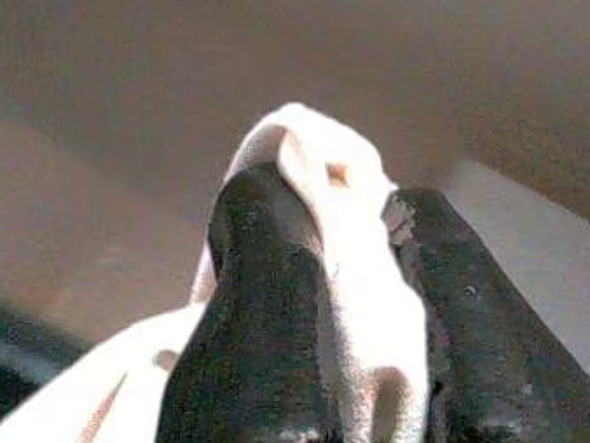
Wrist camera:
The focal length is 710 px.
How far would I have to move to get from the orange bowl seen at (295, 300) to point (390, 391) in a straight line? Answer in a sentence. No orange bowl in view, so I can't say.
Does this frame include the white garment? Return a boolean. True
